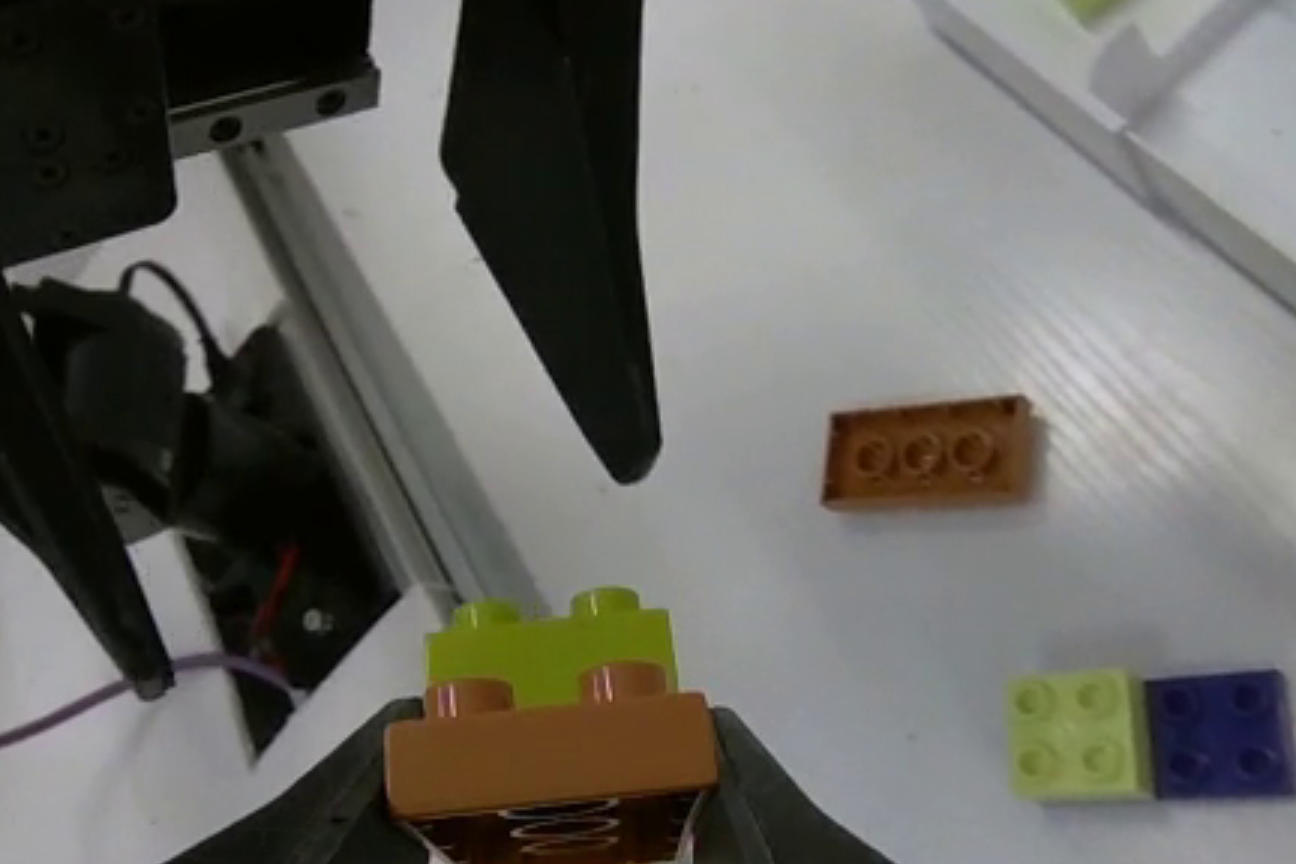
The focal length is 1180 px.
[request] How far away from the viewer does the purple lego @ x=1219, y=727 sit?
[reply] Maybe 29.5 cm.
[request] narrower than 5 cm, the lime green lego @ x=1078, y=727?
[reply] Yes
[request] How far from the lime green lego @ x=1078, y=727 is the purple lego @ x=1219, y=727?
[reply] I get 3.5 cm.
